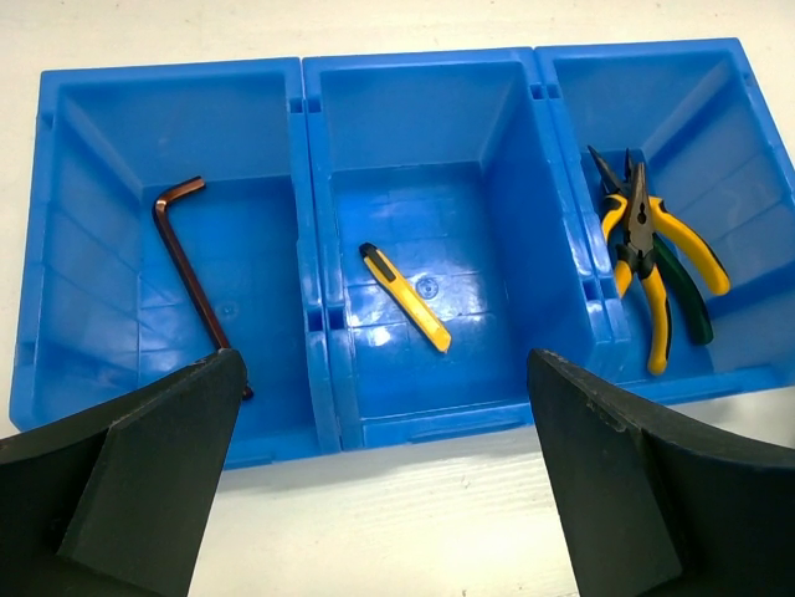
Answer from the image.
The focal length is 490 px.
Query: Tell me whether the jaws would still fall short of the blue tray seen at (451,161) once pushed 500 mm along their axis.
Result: no
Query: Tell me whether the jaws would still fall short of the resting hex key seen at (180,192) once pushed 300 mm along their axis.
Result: no
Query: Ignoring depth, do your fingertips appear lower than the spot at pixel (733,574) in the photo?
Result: No.
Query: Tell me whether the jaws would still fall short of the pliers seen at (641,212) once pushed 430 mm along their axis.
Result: no
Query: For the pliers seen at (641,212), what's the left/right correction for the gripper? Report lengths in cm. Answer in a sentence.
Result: Relative to the jaws, the side-to-side position of the pliers seen at (641,212) is 19.0 cm to the right.
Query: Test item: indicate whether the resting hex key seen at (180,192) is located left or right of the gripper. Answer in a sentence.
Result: Relative to my fingers, the resting hex key seen at (180,192) is on my left.
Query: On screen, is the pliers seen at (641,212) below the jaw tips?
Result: No.
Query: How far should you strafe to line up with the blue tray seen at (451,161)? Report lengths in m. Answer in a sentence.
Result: Relative to the jaws, the side-to-side position of the blue tray seen at (451,161) is 0.049 m to the right.
